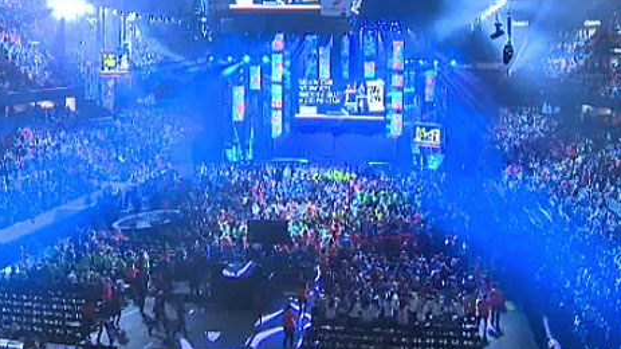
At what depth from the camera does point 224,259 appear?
20.9 meters

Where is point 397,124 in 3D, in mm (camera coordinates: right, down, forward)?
(4413, -2549, 40164)

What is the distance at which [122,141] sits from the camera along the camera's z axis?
130 ft

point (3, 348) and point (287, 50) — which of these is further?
point (287, 50)

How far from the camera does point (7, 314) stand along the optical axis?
668 inches

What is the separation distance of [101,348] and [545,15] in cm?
3700

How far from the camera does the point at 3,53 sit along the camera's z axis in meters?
33.0

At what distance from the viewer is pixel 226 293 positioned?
1977 centimetres

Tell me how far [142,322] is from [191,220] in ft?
22.2

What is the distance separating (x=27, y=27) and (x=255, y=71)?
11.2m

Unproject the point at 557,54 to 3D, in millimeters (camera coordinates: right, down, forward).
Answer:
(12885, -6270, 41491)

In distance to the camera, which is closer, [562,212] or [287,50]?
[562,212]

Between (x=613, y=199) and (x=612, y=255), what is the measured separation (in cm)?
556

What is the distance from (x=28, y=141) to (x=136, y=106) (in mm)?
13391

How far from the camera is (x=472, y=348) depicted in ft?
50.1

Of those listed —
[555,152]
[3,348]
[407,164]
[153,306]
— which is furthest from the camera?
[407,164]

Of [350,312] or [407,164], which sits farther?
[407,164]

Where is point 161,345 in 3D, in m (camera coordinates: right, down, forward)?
(-3.19, 3.66, 16.95)

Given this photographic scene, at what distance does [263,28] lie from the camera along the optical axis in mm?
27408

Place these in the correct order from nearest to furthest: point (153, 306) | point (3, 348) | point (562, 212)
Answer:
point (3, 348) → point (153, 306) → point (562, 212)

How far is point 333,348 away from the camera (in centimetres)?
1547

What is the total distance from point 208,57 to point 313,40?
19.0 feet

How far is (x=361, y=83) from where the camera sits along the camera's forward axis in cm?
4153
